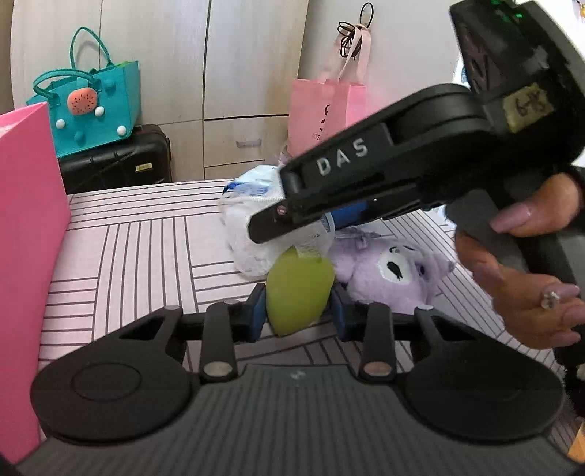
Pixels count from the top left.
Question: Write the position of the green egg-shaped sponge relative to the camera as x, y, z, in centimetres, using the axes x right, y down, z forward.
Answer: (0.2, 2.9, 13.6)

